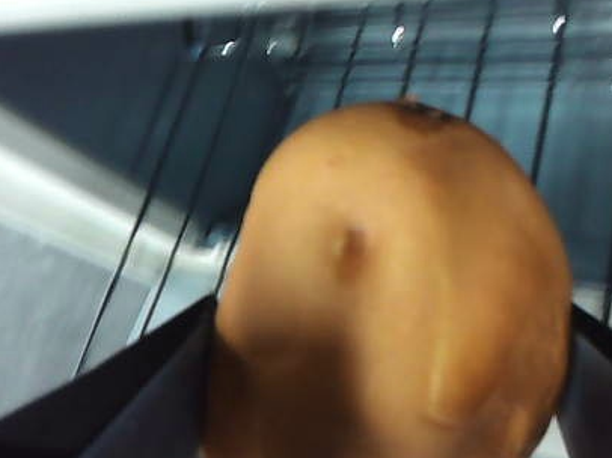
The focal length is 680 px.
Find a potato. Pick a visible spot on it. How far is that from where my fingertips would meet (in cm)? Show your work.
Where the fingertips would meet: pixel (391, 311), depth ≈ 13.4 cm
Potato: pixel (397, 311), depth ≈ 9.0 cm
Forward = object depth - fingertip depth = 9.0 - 13.4 = -4.4 cm
Right of the fingertips ≈ 0.1 cm
Down from the fingertips ≈ -0.9 cm
Total distance = √(forward² + right² + down²) = √((-4.4)² + 0.1² + (-0.9)²) = 4.5 cm
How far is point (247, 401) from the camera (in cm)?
9.9
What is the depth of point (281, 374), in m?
0.097
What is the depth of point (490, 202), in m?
0.097
